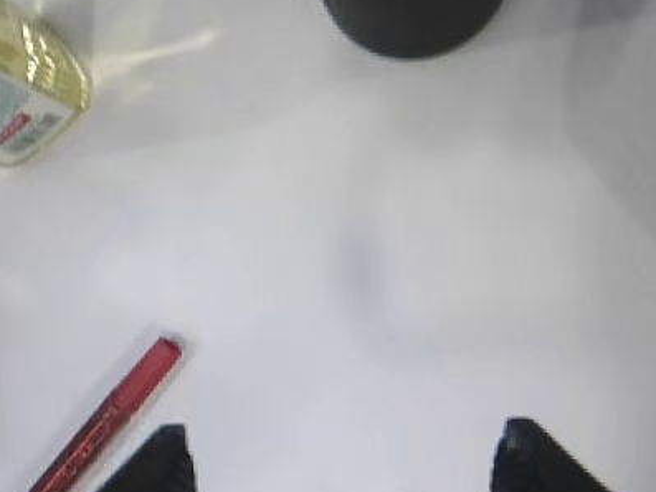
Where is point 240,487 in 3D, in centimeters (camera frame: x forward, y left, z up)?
(34.2, 3.7, -10.3)

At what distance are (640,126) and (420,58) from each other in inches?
3.61

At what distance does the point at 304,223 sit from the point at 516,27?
0.117 metres

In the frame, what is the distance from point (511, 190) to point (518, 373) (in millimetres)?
74

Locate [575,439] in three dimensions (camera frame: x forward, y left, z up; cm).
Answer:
(31.9, -9.9, -7.7)

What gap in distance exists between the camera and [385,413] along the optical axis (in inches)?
13.10

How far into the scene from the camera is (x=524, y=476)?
99mm

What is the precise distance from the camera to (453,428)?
1.075ft

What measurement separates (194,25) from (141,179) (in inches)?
2.75

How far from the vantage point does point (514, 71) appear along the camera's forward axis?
330 millimetres

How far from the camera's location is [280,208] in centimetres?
34.4

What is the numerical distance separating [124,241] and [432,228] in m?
0.133

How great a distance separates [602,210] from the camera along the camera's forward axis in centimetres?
32.1

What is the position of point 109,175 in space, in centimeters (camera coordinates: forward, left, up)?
(35.9, 9.5, 3.1)

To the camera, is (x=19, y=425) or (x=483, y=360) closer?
(x=483, y=360)

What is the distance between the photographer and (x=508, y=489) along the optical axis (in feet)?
0.346

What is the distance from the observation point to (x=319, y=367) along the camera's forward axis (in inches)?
13.32

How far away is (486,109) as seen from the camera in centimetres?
33.1

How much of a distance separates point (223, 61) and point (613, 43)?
0.160 metres

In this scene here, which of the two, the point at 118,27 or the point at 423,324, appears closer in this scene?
the point at 423,324
